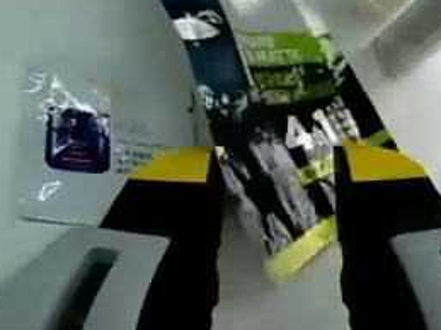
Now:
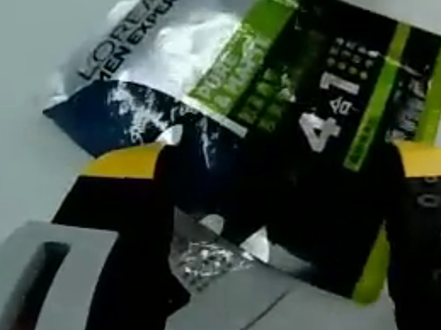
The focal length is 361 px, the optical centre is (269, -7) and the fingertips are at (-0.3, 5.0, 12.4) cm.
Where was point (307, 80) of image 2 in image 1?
[306, 102]
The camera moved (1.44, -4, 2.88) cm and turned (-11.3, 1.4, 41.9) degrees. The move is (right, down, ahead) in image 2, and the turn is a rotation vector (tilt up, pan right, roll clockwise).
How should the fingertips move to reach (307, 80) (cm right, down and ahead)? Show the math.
Match in image 1: (306, 102)
Lens distortion: small
Corrected for the turn = (306, 102) rotated by (11.3, -1.4, -41.9) degrees = (334, -14)
Parallax in y = -14 - 80 = -94 px
Pixels from centre = -14 - (-7) = -7 px
Depth = (focal length * move down - pixels from centre * move ahead) / parallax = (361 * (-4) - (-7) * 2.88) / (-94) = (-1444 - (-20.16)) / (-94) = -1423.84 / (-94) = 15.1 cm
Right of the camera = (x - centre x) * depth / focal length = (307 - 269) * 15.1 / 361 = 1.6 cm
Down from the camera = (y - centre y) * depth / focal length = (80 - (-7)) * 15.1 / 361 = 3.6 cm
From the fingertips = (right, down, depth) - fingertips = (1.6, 3.6, 15.1) - (-0.3, 5.0, 12.4) = (1.9, -1.4, 2.7) cm
Is that point where the fingertips would close? no
